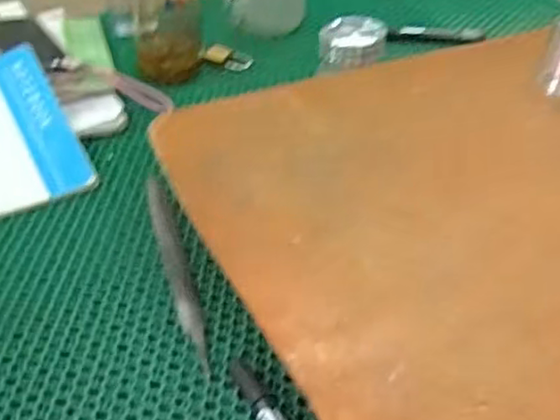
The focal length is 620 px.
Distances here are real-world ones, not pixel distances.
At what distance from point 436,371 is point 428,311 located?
0.05 metres

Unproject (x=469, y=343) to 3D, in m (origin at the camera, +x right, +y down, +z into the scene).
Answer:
(0.108, 0.079, 0.373)

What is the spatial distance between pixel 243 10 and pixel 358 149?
365 mm

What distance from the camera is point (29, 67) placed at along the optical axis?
0.64m

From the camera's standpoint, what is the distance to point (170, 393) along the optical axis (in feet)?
1.34

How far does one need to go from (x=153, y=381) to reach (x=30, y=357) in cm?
9.4

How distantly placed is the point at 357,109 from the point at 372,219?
0.15m

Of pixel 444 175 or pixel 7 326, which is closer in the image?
pixel 7 326

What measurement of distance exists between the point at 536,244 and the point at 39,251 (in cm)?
37.9

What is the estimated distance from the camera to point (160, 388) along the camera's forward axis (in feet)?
1.35

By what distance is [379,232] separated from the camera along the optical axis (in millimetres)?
447

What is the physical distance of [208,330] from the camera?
1.485ft

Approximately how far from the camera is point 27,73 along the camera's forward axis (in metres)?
0.64

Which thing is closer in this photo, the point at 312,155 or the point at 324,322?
the point at 324,322

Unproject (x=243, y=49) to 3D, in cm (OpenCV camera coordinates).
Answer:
(-5.1, -19.8, 81.4)

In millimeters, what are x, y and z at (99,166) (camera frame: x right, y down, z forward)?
(-178, -41, 601)

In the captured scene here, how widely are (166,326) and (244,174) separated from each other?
135mm

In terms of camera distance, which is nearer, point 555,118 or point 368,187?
point 368,187

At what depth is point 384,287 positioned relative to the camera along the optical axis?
40.6 centimetres

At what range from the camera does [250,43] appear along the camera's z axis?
0.82 m

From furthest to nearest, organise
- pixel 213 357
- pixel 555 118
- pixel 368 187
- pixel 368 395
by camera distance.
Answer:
pixel 555 118
pixel 368 187
pixel 213 357
pixel 368 395

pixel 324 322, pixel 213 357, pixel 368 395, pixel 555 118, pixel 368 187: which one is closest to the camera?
pixel 368 395

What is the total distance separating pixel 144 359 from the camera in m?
0.43
